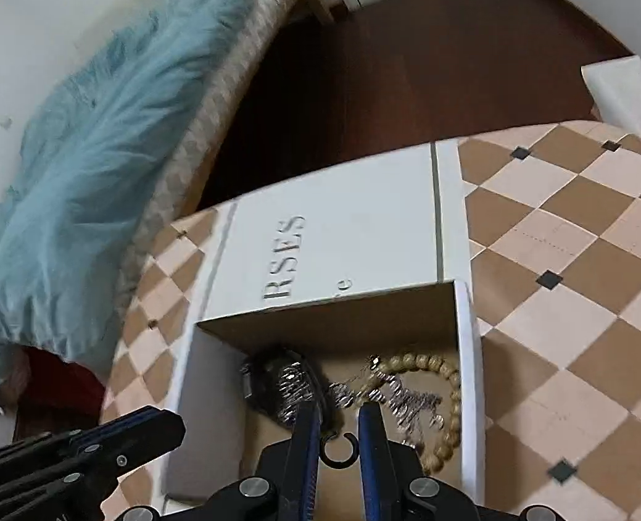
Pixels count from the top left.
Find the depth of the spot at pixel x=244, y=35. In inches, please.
37.8 inches
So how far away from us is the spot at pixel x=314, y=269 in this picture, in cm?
31.8 centimeters
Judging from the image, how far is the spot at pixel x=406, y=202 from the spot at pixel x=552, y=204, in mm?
119 millimeters
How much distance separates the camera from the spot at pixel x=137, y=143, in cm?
55.1 centimeters
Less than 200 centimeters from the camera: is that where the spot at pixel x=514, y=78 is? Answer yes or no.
yes
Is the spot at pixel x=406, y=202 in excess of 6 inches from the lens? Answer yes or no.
yes
